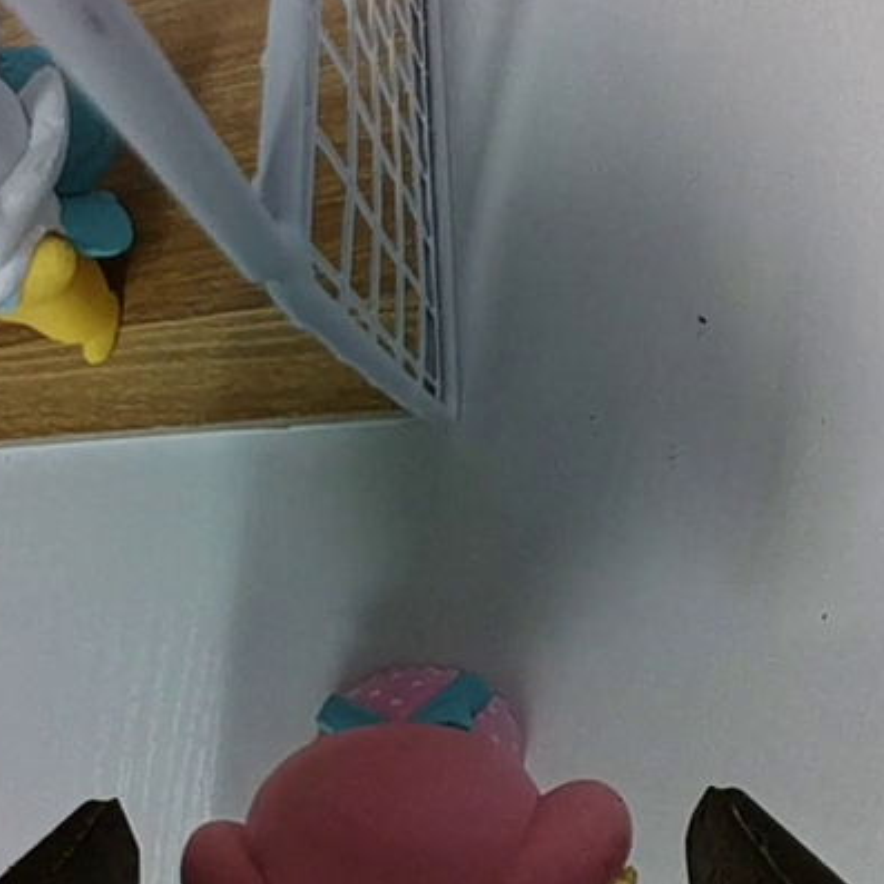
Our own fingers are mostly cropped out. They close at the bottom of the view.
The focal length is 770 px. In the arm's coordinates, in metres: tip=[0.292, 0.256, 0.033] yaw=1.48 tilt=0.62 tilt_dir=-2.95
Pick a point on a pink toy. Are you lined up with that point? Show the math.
Pink toy: at (408, 847)
Where the gripper would land if it went straight down: (409, 848)
Gap right in the image ≈ 0.003 m
Gap up in the image ≈ 0.006 m
Image right, in the arm's axes = (cos(yaw), sin(yaw)) = (cos(1.48), sin(1.48)) = (0.091, 0.996)
Image up, in the arm's axes = (-sin(yaw), cos(yaw)) = (-0.996, 0.091)
Move = gap right * image right + gap up * image up = 0.003 * (0.091, 0.996) + 0.006 * (-0.996, 0.091) = (-0.006, 0.004) m
Goal = tip + move = (0.292, 0.256) + (-0.006, 0.004) = (0.286, 0.260) m
Distance to move = sqrt((-0.006)^2 + 0.004^2) = 0.007 m
Lined up (within 0.02 m)? 0.007 < 0.02, so yes
